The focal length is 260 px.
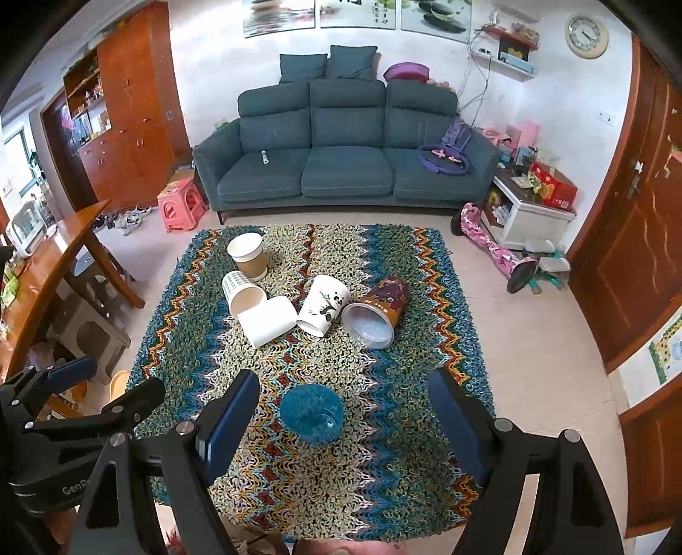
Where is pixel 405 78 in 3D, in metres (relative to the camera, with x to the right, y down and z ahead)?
(0.460, -1.692, 1.426)

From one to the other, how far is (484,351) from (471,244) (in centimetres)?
80.2

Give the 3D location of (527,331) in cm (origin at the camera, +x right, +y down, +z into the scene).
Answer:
(100.0, 16.3, 119.3)

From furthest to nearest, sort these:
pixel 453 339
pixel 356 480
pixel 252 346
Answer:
pixel 453 339
pixel 252 346
pixel 356 480

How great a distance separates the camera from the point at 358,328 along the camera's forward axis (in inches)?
17.44

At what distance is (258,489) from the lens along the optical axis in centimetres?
28.1

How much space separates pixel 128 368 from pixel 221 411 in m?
1.517

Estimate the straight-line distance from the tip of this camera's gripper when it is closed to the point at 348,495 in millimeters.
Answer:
270

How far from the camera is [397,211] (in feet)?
5.567

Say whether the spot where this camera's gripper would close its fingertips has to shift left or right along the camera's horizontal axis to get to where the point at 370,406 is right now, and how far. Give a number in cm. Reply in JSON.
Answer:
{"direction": "right", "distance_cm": 3.6}

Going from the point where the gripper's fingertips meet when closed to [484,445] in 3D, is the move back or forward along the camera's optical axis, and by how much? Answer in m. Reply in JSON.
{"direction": "back", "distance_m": 0.063}

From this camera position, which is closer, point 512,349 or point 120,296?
point 512,349

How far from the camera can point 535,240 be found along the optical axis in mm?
1417

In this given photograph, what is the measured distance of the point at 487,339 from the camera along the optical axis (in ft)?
3.836

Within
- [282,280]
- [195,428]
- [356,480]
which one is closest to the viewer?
[195,428]

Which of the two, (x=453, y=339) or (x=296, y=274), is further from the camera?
(x=296, y=274)

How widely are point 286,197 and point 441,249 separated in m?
1.250

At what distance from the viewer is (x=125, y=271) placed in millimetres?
1322

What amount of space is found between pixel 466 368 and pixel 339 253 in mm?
356

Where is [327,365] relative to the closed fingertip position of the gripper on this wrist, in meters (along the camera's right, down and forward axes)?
(-0.029, 0.065, 0.281)

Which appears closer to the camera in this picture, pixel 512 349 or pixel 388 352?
pixel 388 352

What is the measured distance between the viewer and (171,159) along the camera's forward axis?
67.25 inches

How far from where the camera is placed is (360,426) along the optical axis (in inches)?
13.63

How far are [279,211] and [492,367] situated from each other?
5.290 feet

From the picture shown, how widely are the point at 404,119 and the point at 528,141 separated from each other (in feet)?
3.648

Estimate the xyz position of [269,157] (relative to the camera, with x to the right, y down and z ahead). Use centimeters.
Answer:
(-55.4, -104.7, 166.3)

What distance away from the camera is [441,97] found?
1.471 metres
